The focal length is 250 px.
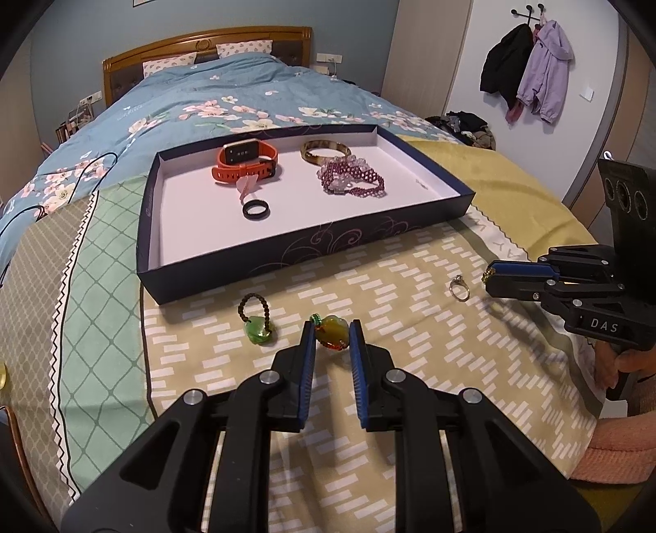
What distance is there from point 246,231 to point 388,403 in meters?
0.160

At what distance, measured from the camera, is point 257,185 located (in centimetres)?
22.9

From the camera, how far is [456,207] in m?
0.225

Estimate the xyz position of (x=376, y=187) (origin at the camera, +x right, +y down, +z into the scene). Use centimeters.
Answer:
(4.6, -7.7, 24.5)

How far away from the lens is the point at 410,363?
135mm

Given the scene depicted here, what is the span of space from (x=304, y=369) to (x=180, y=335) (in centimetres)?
8.7

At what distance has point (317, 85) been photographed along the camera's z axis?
108.2cm

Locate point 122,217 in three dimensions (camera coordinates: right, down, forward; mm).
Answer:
(-204, -45, 181)

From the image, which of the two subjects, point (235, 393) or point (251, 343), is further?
point (251, 343)

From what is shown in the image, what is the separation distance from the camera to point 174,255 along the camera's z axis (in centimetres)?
16.2

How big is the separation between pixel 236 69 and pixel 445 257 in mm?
1823

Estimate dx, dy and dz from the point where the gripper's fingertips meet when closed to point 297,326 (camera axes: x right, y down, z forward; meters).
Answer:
(-0.019, 0.002, 0.012)

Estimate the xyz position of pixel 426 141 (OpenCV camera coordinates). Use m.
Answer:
(0.163, -0.209, 0.372)

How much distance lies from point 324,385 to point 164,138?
0.559 meters

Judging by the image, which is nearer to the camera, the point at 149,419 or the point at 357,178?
the point at 149,419

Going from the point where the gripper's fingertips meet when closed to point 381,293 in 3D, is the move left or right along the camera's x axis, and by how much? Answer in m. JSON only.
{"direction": "right", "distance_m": 0.034}

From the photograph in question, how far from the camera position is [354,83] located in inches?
80.65

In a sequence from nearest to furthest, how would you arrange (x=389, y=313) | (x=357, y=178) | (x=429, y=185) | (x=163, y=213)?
(x=389, y=313) → (x=163, y=213) → (x=357, y=178) → (x=429, y=185)

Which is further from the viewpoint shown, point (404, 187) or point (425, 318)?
point (404, 187)

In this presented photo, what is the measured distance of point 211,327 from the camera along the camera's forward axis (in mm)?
133

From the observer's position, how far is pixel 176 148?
0.222m

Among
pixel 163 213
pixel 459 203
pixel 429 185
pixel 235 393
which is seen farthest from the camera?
pixel 429 185

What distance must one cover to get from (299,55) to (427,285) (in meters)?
2.303

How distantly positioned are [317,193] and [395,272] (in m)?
0.107

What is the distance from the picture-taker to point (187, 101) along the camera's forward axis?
592mm

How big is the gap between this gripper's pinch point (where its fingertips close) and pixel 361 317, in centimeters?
2.9

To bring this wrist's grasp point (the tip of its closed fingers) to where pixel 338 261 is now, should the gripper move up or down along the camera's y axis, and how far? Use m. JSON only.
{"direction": "up", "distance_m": 0.037}
